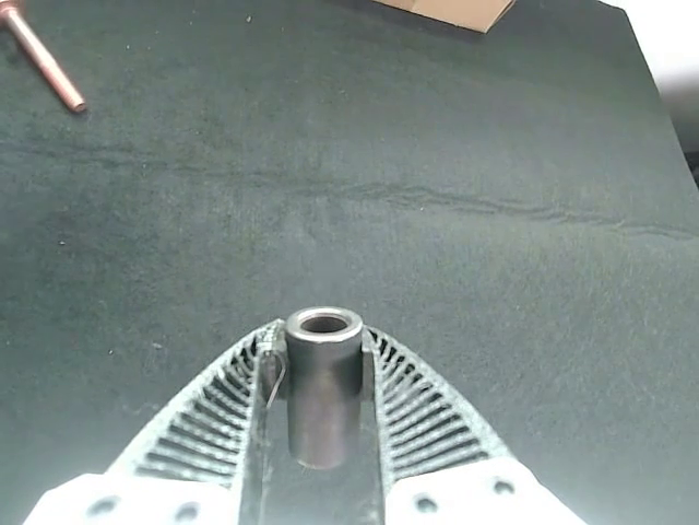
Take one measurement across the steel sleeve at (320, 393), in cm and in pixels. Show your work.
True span ≈ 4.2 cm
Edges: (319, 468), (322, 308)
Apparent span = √((322 - 319)² + (468 - 308)²) = 160 px
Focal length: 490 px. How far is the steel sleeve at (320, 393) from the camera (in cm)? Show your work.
Depth = focal length · true span / apparent span = 490 · 4.2 / 160 = 12.9 cm
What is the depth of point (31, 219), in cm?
26.4
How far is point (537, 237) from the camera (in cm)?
39.6
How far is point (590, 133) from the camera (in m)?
0.480
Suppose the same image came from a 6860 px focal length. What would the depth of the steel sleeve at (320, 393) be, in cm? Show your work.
Depth = focal length · true span / apparent span = 6860 · 4.2 / 160 = 180.1 cm
